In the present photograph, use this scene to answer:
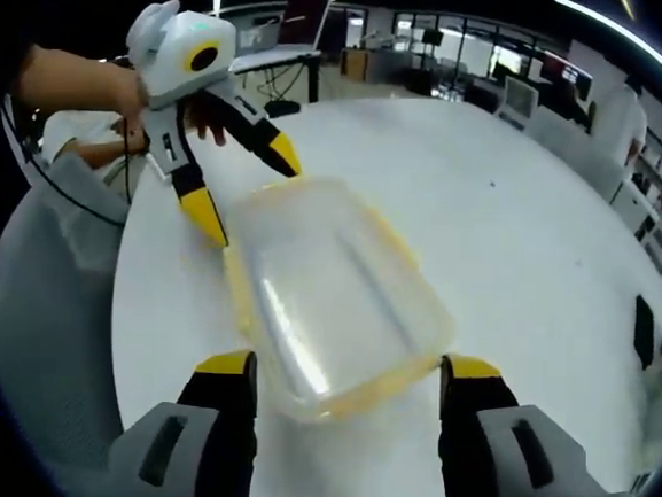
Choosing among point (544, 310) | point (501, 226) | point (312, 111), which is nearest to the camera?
point (544, 310)

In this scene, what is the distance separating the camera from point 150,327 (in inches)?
7.13

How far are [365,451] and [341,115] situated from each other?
1.973 feet

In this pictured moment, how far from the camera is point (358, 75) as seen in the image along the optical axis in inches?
152.10

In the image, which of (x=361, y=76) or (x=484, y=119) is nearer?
(x=484, y=119)

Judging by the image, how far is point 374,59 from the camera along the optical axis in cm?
353.8

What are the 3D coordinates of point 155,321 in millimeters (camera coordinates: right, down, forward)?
(-174, 71, 186)

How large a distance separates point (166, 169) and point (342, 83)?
184.76 inches

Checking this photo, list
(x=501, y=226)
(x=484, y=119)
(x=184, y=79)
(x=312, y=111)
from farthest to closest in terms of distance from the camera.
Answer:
1. (x=484, y=119)
2. (x=312, y=111)
3. (x=501, y=226)
4. (x=184, y=79)

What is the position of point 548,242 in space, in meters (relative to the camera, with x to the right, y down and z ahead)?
(0.327, -0.009, 0.257)

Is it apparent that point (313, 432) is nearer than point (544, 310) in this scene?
Yes

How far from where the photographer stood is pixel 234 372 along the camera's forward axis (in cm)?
8.5

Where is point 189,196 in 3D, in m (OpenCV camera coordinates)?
(-0.100, -0.036, 0.148)

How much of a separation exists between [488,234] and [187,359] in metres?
0.356

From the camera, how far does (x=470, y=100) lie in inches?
120.59

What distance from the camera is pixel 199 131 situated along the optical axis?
210 millimetres

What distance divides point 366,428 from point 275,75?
108.8cm

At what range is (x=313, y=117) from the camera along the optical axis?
0.503m

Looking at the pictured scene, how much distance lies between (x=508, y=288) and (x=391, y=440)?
0.195m

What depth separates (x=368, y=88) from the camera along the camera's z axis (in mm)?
3531

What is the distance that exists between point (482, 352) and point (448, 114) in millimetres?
708

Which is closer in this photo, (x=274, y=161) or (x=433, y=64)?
(x=274, y=161)

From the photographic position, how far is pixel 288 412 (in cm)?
14.6
